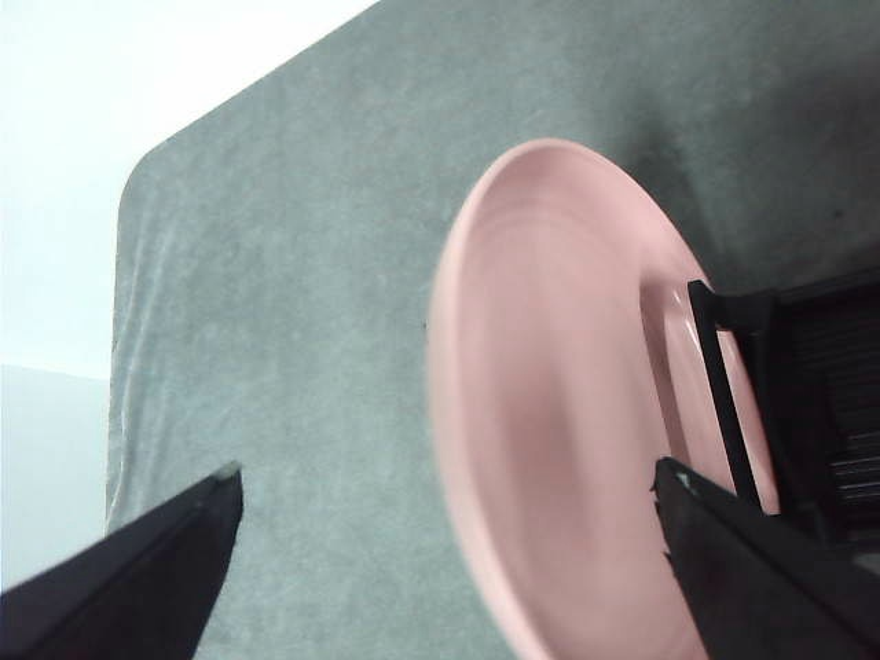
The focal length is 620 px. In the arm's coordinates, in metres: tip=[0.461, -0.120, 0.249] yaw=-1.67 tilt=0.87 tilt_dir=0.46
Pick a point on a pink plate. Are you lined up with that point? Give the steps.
Pink plate: pixel (576, 442)
Where the gripper would land if lowered straight down: (644, 515)
Gap right in the image ≈ -0.015 m
Gap up in the image ≈ 0.025 m
Image right, in the arm's axes = (cos(yaw), sin(yaw)) = (cos(-1.67), sin(-1.67)) = (-0.099, -0.995)
Image up, in the arm's axes = (-sin(yaw), cos(yaw)) = (0.995, -0.099)
Move = gap right × image right + gap up × image up = -0.015 × (-0.099, -0.995) + 0.025 × (0.995, -0.099) = (0.026, 0.012) m
New position = tip + move = (0.461, -0.120) + (0.026, 0.012) = (0.487, -0.108) m
Distance to move = √(0.026² + 0.012²) = 0.029 m
Lined up (within 0.02 m)? 0.029 ≥ 0.02, so no
